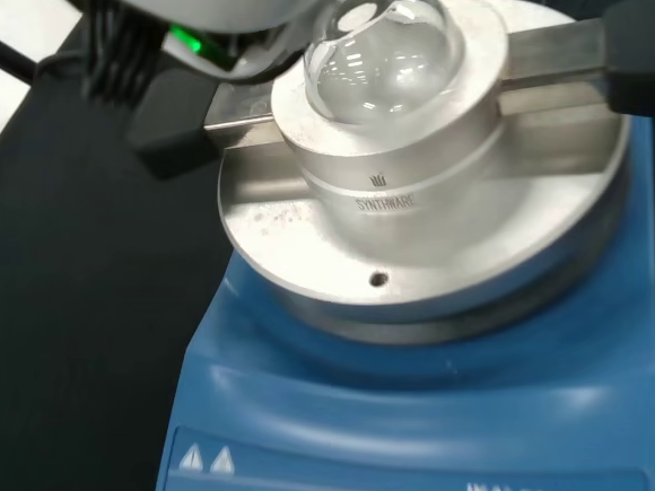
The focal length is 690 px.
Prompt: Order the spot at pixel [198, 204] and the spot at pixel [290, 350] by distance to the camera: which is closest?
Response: the spot at pixel [290, 350]

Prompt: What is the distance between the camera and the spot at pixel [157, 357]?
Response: 0.331 meters

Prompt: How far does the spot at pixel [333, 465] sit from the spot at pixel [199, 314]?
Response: 0.139 meters

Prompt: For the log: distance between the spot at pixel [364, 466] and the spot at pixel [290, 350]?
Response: 0.051 meters

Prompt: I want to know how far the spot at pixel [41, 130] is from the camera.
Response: 0.485 meters

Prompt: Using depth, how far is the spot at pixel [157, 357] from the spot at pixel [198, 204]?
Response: 0.095 meters

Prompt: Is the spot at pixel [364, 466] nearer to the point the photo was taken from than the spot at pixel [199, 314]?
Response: yes

